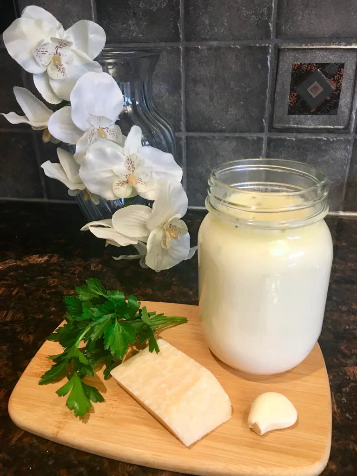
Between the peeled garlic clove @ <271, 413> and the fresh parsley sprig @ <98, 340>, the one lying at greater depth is the fresh parsley sprig.
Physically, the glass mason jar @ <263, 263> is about 13 centimeters in length.
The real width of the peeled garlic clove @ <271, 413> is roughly 2 centimeters.
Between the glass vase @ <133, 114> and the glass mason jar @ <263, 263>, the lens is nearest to the glass mason jar.
